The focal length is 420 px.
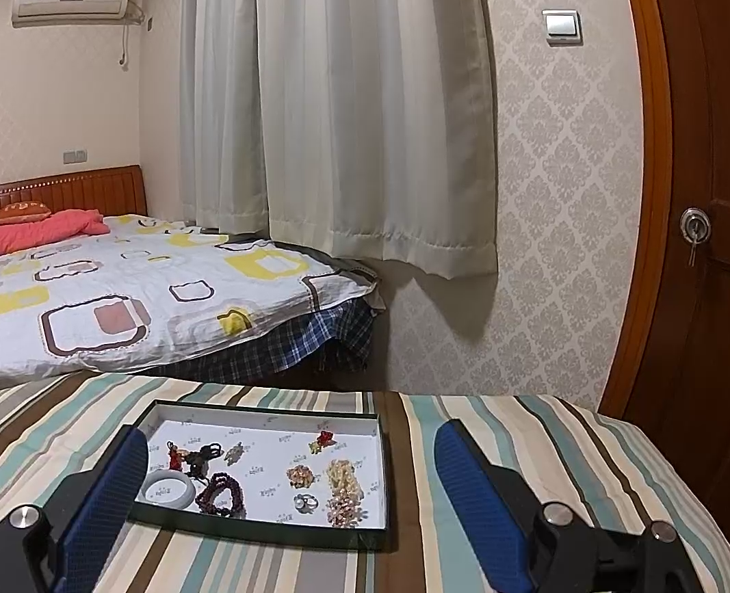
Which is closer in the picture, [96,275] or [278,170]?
[96,275]

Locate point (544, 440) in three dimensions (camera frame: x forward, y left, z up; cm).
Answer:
(56.0, -27.6, -20.5)

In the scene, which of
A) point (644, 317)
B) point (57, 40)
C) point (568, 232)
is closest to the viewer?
point (644, 317)

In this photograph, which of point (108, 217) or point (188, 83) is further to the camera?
point (108, 217)

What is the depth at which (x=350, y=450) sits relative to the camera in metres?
0.532

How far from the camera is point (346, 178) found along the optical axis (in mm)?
1127

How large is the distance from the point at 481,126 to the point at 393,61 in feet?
1.006

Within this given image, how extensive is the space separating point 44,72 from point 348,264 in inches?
99.05

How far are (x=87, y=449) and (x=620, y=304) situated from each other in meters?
1.022

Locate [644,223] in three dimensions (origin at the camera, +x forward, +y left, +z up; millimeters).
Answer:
(719, -585, 154)

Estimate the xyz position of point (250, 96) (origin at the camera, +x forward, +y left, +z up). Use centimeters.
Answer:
(139.4, 39.4, 75.2)

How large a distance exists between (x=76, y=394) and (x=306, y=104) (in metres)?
1.008

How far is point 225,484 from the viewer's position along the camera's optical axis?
43.9 cm

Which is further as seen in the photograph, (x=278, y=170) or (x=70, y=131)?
(x=70, y=131)

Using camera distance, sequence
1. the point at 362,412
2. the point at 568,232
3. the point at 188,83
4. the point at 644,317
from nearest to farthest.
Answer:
the point at 362,412 → the point at 644,317 → the point at 568,232 → the point at 188,83

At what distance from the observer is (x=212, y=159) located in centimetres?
157.8

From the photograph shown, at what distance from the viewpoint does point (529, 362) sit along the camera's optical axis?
981mm

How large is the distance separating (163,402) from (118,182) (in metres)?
2.533

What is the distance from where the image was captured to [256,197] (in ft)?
4.988

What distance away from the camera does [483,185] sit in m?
0.937

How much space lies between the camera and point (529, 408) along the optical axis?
66.3cm

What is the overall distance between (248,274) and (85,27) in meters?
2.529

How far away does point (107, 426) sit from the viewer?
51.6cm
